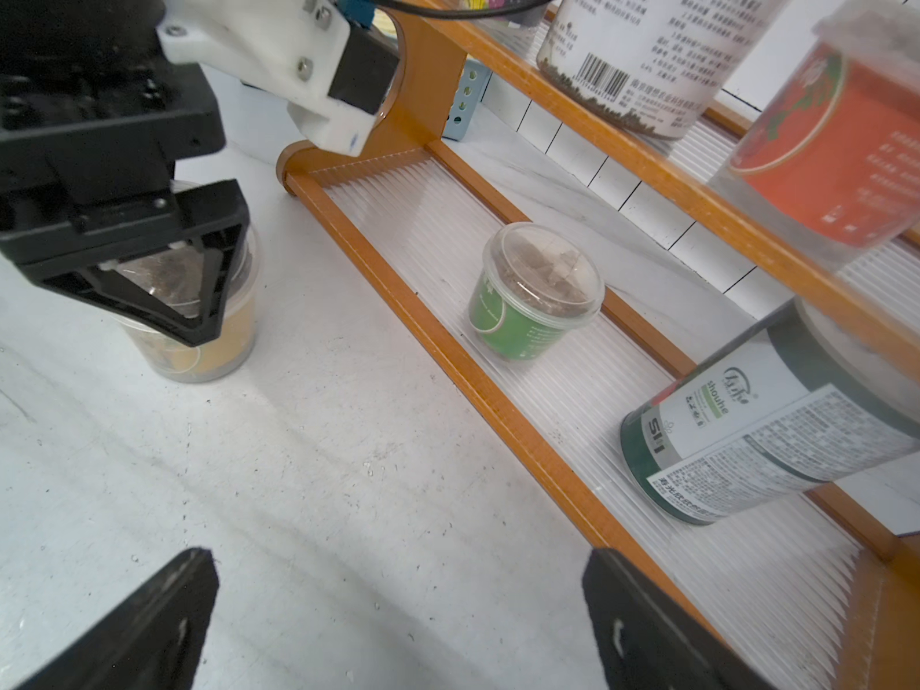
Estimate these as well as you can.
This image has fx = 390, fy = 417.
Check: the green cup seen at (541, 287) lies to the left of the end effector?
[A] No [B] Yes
A
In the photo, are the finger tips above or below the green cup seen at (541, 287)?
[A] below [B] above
A
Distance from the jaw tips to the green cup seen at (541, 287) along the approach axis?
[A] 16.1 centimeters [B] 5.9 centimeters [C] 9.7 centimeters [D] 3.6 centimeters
A
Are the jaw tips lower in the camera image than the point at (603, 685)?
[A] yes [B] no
B
